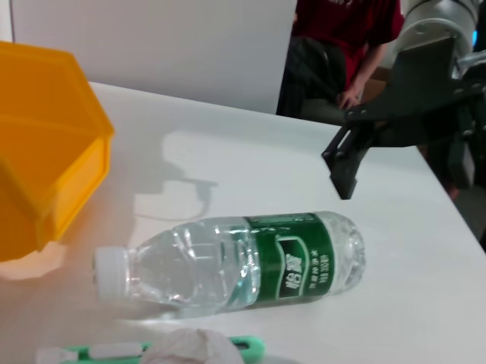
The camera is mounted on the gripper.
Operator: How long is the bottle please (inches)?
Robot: 6.8 in
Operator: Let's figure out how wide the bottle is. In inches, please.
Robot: 2.4 in
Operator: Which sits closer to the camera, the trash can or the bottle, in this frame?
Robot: the bottle
